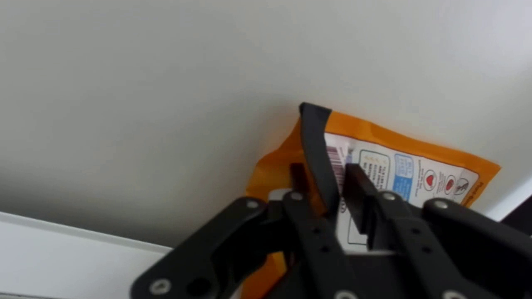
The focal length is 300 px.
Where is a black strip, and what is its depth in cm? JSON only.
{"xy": [318, 154], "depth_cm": 15.7}
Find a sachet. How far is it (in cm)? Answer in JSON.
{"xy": [416, 179], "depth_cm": 19.8}
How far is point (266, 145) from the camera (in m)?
0.184
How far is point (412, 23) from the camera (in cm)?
16.5
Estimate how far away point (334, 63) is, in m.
0.167
